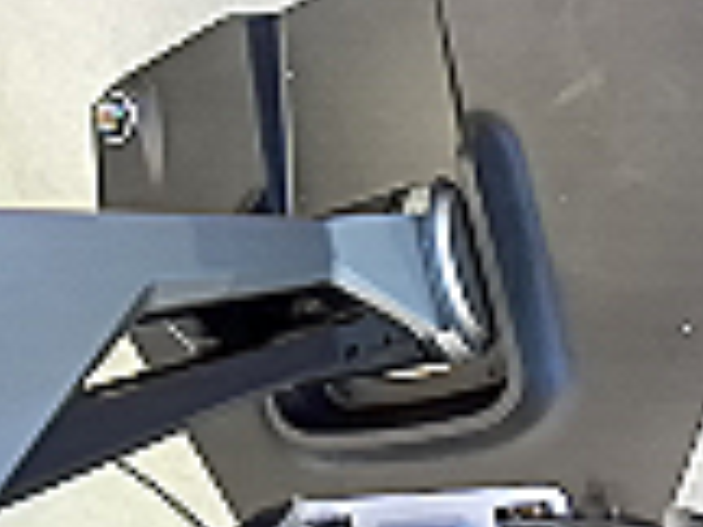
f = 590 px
- Please estimate how far point column 9, row 3 lies from point column 328, row 302. Report lengths in mm.
= 1132
- Find which of point column 42, row 139 and point column 328, row 302 lies farther from the camera.
= point column 42, row 139
- Point column 628, row 61 — depth? Report lengths in mm.
= 378
- I wonder if point column 484, row 445 is further away from the camera than point column 309, row 152.
= No
- camera to point column 530, row 107 distance pls
Report lengths in mm.
= 408
- I want to know how far point column 9, row 3 is from the camera. Report lengths in mm.
= 1127
- If you measured straight from point column 530, row 107 to point column 628, row 61 with a ruler, what would you get? Report lengths in mm.
= 70
